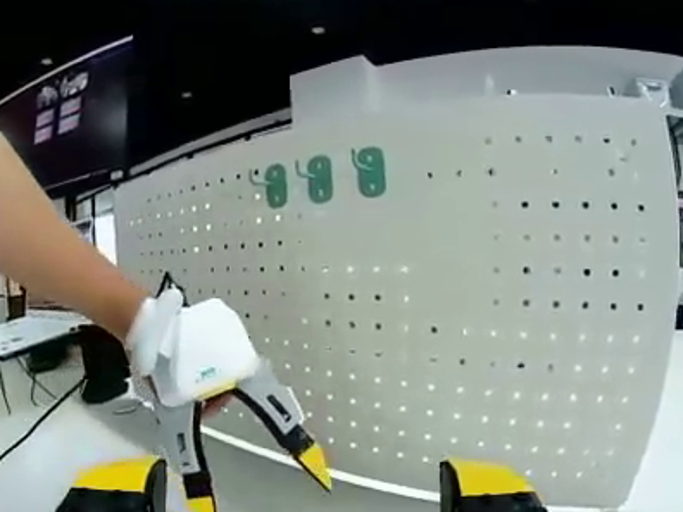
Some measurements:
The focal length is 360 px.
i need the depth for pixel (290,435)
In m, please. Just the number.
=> 0.264
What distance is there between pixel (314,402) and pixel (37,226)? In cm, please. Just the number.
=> 30.8
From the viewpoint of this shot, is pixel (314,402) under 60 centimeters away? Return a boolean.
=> True
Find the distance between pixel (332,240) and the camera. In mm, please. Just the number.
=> 339
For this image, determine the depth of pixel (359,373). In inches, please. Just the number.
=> 13.1
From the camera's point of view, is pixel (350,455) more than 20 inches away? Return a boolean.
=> False
